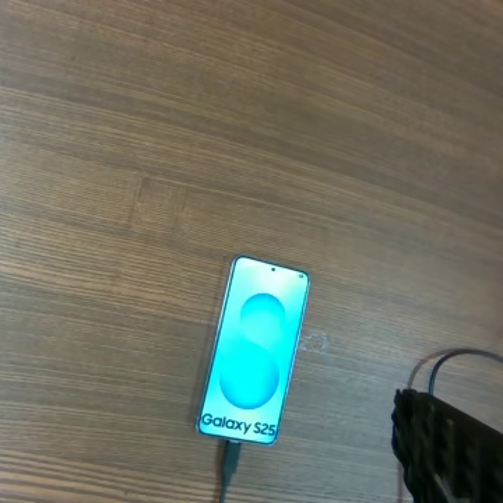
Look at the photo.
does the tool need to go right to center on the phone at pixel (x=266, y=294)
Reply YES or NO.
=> YES
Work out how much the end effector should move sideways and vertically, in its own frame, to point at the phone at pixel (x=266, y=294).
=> right by 0.062 meters and down by 0.124 meters
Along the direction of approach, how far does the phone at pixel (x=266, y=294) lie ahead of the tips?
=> about 0.252 meters
